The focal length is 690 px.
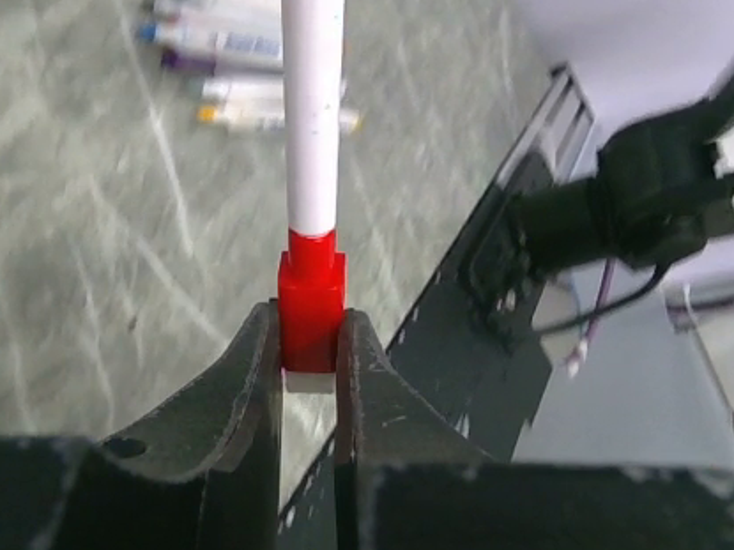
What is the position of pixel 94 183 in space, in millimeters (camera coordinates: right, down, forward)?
(-100, -34, 248)

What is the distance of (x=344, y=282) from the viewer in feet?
0.444

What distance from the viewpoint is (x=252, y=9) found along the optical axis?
0.326 m

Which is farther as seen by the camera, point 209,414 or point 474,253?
point 474,253

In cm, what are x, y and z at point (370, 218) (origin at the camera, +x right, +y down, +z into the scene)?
(0.2, -3.1, 37.8)

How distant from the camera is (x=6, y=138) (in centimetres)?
22.5

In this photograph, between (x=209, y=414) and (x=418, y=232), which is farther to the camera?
(x=418, y=232)

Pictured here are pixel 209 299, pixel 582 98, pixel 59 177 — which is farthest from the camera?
pixel 582 98

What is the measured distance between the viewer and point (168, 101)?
0.285 m

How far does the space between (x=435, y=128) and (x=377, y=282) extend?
145 mm

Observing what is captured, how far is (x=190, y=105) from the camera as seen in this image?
11.56 inches

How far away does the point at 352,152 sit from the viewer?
382 mm

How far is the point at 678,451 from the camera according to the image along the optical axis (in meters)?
0.683

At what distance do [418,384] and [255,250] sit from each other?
12.4 centimetres

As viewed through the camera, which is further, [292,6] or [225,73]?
[225,73]

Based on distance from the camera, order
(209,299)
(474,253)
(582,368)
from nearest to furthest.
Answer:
(209,299)
(474,253)
(582,368)

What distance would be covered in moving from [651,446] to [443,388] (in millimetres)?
328

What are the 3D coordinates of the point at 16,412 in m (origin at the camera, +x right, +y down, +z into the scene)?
(-0.107, 0.042, 0.209)

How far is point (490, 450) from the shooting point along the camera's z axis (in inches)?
15.98

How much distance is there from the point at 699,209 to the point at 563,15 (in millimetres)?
362

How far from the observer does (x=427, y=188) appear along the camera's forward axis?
435 mm

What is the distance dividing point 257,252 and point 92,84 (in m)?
0.097

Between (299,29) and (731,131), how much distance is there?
36.9 centimetres
